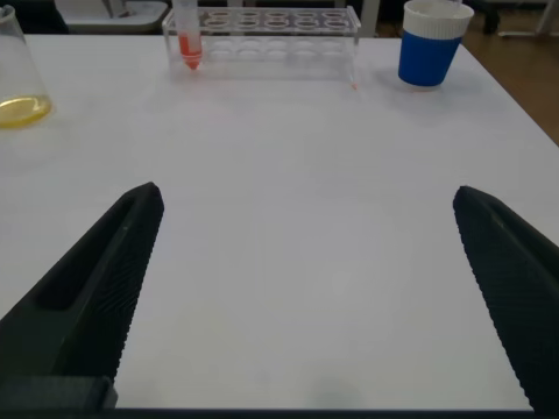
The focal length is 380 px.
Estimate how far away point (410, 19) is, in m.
0.43
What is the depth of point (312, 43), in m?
0.48
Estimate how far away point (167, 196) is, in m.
0.34
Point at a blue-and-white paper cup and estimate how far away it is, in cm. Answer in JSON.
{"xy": [437, 18], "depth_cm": 41.5}
